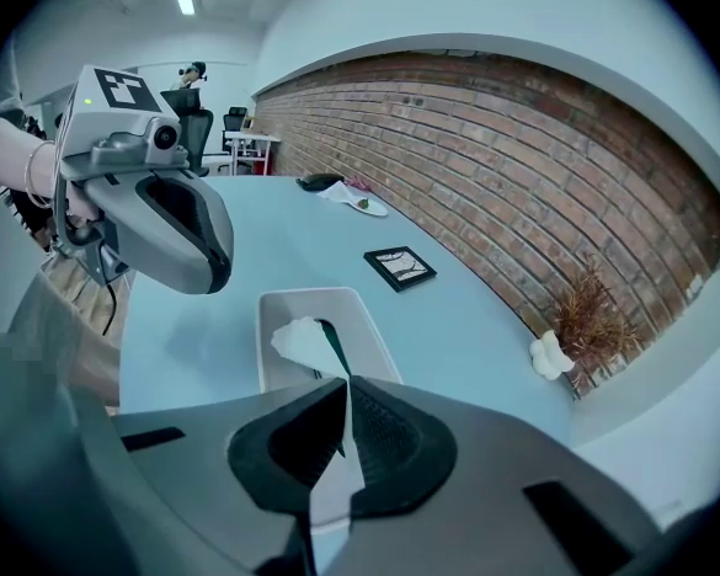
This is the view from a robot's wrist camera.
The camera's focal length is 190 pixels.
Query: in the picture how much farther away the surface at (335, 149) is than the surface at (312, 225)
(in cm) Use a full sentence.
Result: From the camera, the surface at (335, 149) is more distant than the surface at (312, 225) by 54.2 cm.
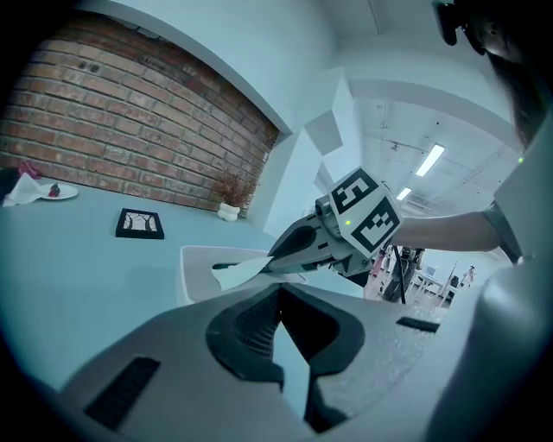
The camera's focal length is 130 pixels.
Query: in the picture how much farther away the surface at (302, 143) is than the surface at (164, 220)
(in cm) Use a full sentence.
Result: From the camera, the surface at (302, 143) is more distant than the surface at (164, 220) by 47.8 cm.
